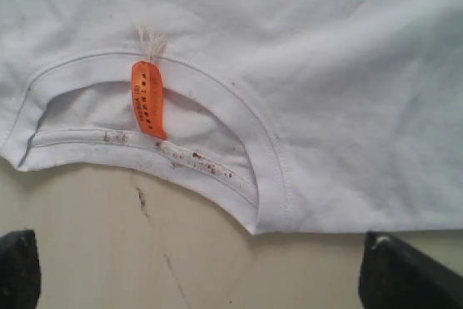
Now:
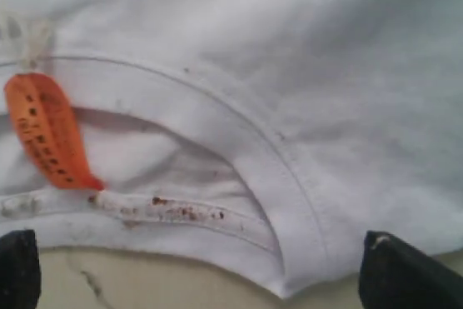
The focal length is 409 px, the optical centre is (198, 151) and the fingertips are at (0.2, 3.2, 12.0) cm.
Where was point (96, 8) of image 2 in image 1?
[192, 36]
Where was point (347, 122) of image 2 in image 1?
[316, 139]
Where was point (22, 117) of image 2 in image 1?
[137, 85]
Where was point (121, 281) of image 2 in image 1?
[158, 201]
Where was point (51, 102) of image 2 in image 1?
[153, 81]
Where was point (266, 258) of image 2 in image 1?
[250, 209]
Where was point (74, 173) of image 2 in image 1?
[154, 125]
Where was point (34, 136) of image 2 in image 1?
[141, 96]
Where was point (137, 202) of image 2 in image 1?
[184, 153]
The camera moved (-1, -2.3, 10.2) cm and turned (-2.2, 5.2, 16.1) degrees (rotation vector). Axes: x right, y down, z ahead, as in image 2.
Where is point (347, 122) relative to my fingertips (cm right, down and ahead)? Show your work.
In image 1: (316, 139)
Lens distortion: small
Without the rotation = (316, 139) rotated by (2.2, -5.2, -16.1) degrees = (268, 97)
Disparity in x = 268 − 347 = -79 px
Pixels from centre = 268 − 198 = 70 px
Depth = (focal length × move right − pixels from centre × move ahead) / disparity = (409 × (-1) − 70 × 10.2) / (-79) = (-409 − 714) / (-79) = -1123 / (-79) = 14.2 cm
Right of the camera = (x − centre x) × depth / focal length = (347 − 198) × 14.2 / 409 = 5.2 cm
Down from the camera = (y − centre y) × depth / focal length = (122 − 151) × 14.2 / 409 = -1.0 cm
From the fingertips = (right, down, depth) − fingertips = (5.2, -1.0, 14.2) − (0.2, 3.2, 12.0) = (5.0, -4.2, 2.2) cm
Between the fingers? no
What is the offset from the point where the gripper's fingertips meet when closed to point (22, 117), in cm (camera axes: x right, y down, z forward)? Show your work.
In image 1: (137, 85)
Lens distortion: small
Without the rotation = (137, 85) rotated by (2.2, -5.2, -16.1) degrees = (80, 93)
Disparity in x = 80 − 22 = 58 px
Pixels from centre = 80 − 198 = -118 px
Depth = (focal length × move right − pixels from centre × move ahead) / disparity = (409 × (-1) − (-118) × 10.2) / 58 = (-409 − (-1203.6)) / 58 = 794.6 / 58 = 13.7 cm
Right of the camera = (x − centre x) × depth / focal length = (22 − 198) × 13.7 / 409 = -5.9 cm
Down from the camera = (y − centre y) × depth / focal length = (117 − 151) × 13.7 / 409 = -1.1 cm
From the fingertips = (right, down, depth) − fingertips = (-5.9, -1.1, 13.7) − (0.2, 3.2, 12.0) = (-6.1, -4.3, 1.7) cm
Between the fingers? no
